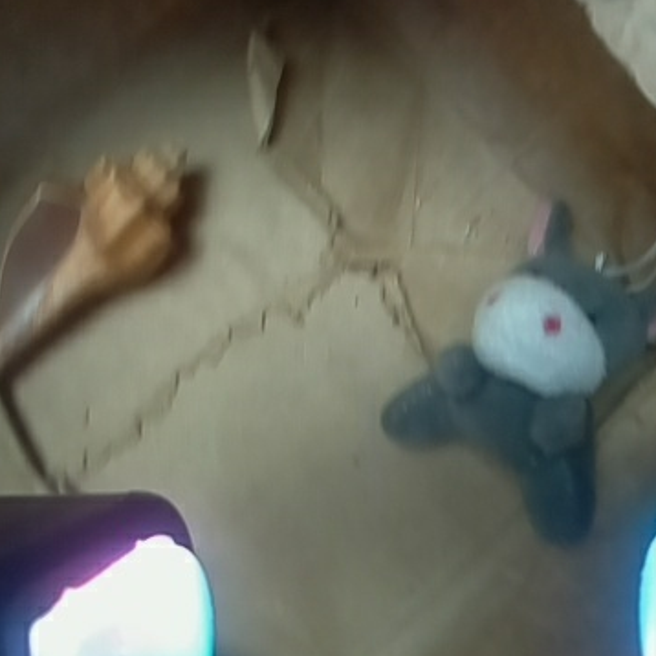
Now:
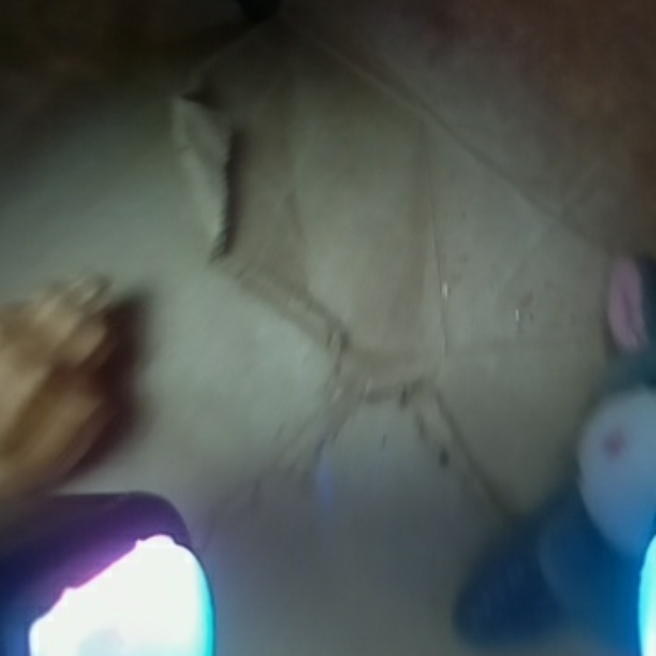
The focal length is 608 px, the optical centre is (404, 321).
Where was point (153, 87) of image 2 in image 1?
[232, 22]
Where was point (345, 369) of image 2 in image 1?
[337, 243]
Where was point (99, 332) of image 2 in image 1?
[176, 189]
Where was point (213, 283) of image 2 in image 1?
[257, 167]
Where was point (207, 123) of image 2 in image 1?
[270, 54]
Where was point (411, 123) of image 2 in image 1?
[414, 77]
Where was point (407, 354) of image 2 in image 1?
[383, 242]
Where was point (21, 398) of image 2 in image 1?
[124, 216]
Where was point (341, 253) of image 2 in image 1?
[348, 163]
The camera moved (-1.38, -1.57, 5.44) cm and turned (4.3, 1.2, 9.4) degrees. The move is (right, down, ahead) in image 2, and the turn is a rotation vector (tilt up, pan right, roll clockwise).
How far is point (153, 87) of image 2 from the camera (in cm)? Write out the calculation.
In image 1: (232, 22)
Lens distortion: too large to triangulate
Estimated depth: about 13.1 cm
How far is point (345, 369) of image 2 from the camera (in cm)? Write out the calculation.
In image 1: (337, 243)
Lens distortion: small
Corrected for the turn = (337, 243) rotated by (-4.3, -1.2, -9.4) degrees = (316, 302)
Disparity in y = 302 - 369 = -67 px
Pixels from centre = 302 - 321 = -19 px
Depth = (focal length * move down - pixels from centre * move ahead) / disparity = (608 * (-1.57) - (-19) * 5.44) / (-67) = (-954.56 - (-103.36)) / (-67) = -851.2 / (-67) = 12.7 cm
